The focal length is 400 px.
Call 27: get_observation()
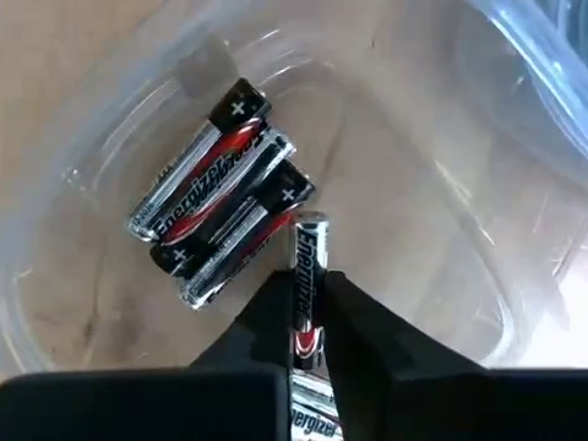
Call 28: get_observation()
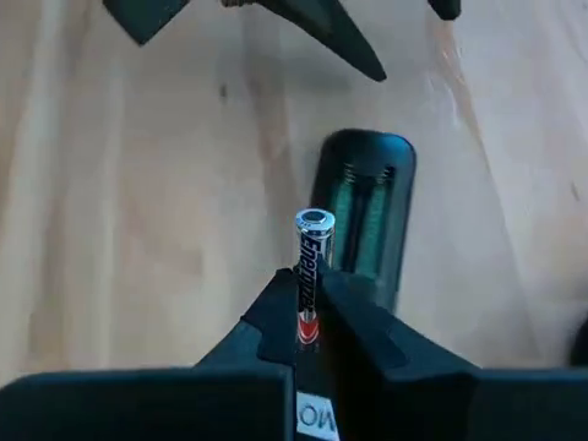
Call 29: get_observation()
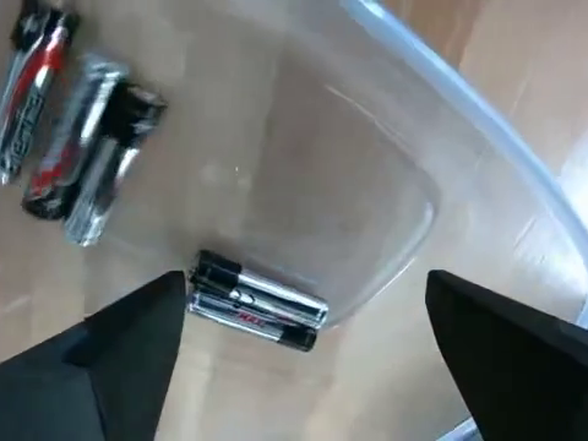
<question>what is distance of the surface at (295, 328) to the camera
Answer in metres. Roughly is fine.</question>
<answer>0.13 m</answer>
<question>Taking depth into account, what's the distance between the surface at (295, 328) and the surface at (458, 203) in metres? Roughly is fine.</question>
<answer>0.06 m</answer>
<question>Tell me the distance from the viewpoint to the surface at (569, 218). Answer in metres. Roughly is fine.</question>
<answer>0.13 m</answer>
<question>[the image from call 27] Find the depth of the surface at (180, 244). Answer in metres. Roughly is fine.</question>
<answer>0.09 m</answer>
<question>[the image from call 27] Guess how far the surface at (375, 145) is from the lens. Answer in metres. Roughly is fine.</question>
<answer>0.10 m</answer>
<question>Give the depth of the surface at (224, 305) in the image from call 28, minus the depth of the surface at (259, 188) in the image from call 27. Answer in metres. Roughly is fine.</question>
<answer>0.08 m</answer>
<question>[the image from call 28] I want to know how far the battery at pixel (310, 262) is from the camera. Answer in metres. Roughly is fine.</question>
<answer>0.10 m</answer>
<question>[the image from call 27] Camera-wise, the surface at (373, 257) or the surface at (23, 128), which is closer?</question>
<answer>the surface at (23, 128)</answer>
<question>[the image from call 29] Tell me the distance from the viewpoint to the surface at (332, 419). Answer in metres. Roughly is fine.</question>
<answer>0.17 m</answer>
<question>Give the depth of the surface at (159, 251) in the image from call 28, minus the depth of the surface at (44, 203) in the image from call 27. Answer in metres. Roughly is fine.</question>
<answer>0.09 m</answer>
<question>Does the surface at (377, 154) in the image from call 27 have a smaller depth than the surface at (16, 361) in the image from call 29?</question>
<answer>nope</answer>
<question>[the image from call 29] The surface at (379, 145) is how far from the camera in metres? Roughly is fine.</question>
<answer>0.11 m</answer>
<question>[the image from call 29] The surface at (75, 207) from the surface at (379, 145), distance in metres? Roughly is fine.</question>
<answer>0.08 m</answer>
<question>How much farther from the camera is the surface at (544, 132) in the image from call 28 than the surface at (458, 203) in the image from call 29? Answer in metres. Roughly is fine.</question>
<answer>0.06 m</answer>
